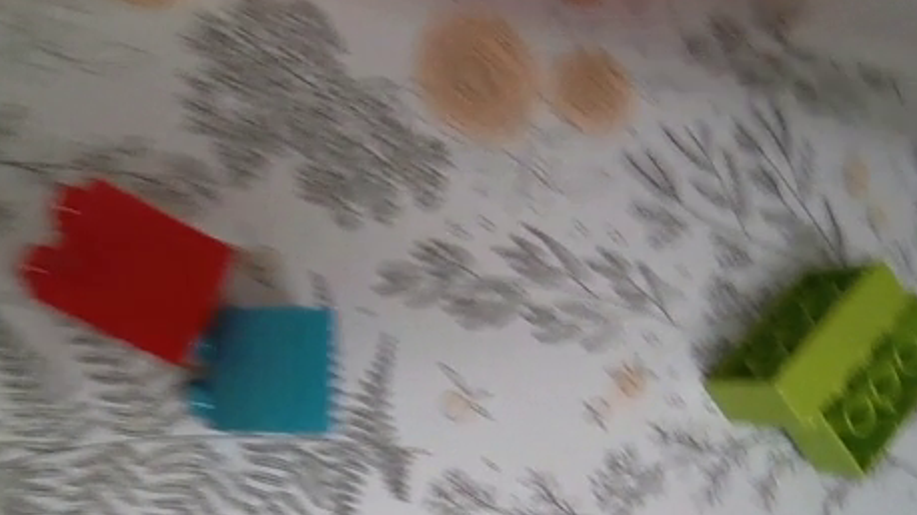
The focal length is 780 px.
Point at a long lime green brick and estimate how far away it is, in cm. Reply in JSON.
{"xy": [849, 349], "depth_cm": 25.0}
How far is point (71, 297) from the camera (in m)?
0.177
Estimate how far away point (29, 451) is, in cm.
20.2
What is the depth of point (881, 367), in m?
0.268
